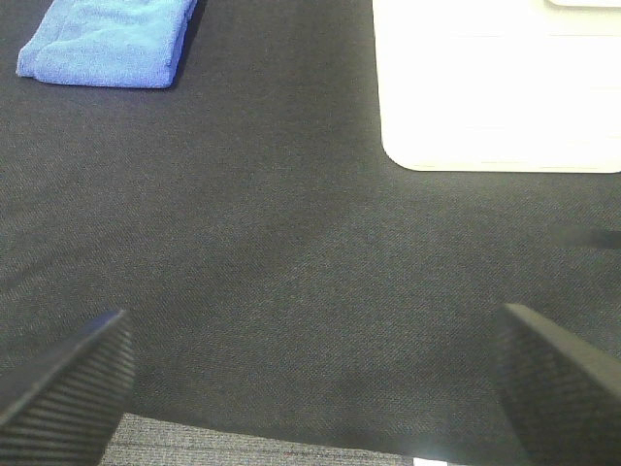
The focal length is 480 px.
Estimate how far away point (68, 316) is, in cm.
35.6
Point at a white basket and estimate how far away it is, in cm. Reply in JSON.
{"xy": [485, 97], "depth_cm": 43.9}
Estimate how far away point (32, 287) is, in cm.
36.9
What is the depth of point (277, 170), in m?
0.426
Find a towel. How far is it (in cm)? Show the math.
Pixel: (108, 44)
Endpoints: (24, 44), (183, 44)
Span in the image = 183 − 24 = 159 px
Real span ≈ 16.4 cm
Depth = focal length × real span / span in the image = 480 × 16.4 / 159 = 49.5 cm
